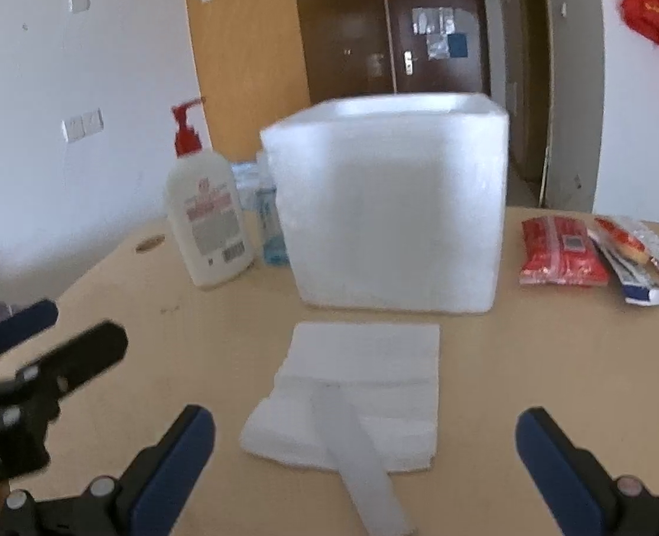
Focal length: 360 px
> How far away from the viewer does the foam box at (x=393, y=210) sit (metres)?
roughly 0.250 metres
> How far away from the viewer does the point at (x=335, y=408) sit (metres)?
roughly 0.213 metres
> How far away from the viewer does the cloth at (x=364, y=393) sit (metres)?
roughly 0.226 metres
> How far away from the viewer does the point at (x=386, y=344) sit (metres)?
roughly 0.266 metres
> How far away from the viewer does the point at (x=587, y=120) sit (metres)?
roughly 1.221 metres
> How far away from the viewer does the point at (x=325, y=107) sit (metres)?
roughly 0.351 metres
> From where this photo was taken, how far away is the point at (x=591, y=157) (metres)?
roughly 1.227 metres
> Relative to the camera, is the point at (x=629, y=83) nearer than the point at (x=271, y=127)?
no
